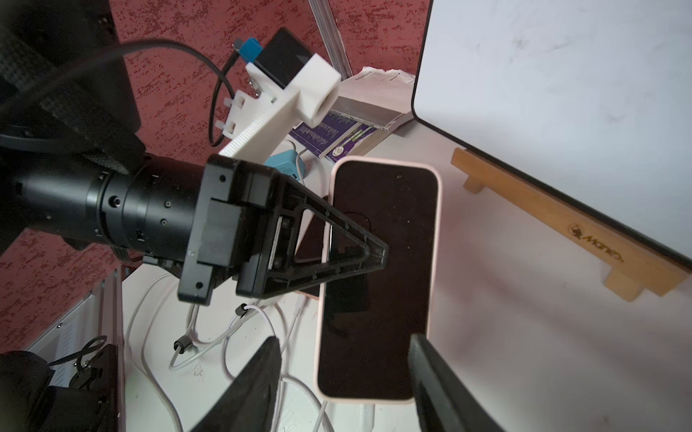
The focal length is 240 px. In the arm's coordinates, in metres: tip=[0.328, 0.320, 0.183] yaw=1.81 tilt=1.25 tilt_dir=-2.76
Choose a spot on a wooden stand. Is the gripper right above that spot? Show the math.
Wooden stand: at (553, 210)
Going straight down, the gripper lands at: (398, 395)
Gap right in the image ≈ 0.145 m
Gap up in the image ≈ 0.113 m
Image right, in the arm's axes = (cos(yaw), sin(yaw)) = (cos(1.81), sin(1.81)) = (-0.237, 0.972)
Image up, in the arm's axes = (-sin(yaw), cos(yaw)) = (-0.972, -0.237)
Move = gap right · image right + gap up · image up = 0.145 · (-0.237, 0.972) + 0.113 · (-0.972, -0.237) = (-0.144, 0.114) m
New position = tip + move = (0.328, 0.320) + (-0.144, 0.114) = (0.184, 0.434) m
Length of the move = √((-0.144)² + 0.114²) = 0.184 m
Lined up (within 0.02 m)? 0.184 ≥ 0.02, so no
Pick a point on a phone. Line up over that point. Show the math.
Phone: at (373, 306)
Going straight down, the gripper lands at: (398, 395)
Gap right in the image ≈ -0.001 m
Gap up in the image ≈ 0.040 m
Image right, in the arm's axes = (cos(yaw), sin(yaw)) = (cos(1.81), sin(1.81)) = (-0.237, 0.972)
Image up, in the arm's axes = (-sin(yaw), cos(yaw)) = (-0.972, -0.237)
Move = gap right · image right + gap up · image up = -0.001 · (-0.237, 0.972) + 0.040 · (-0.972, -0.237) = (-0.039, -0.010) m
New position = tip + move = (0.328, 0.320) + (-0.039, -0.010) = (0.289, 0.310) m
Length of the move = √((-0.039)² + (-0.010)²) = 0.040 m
Lined up before moving (within 0.02 m)? 0.040 ≥ 0.02, so no
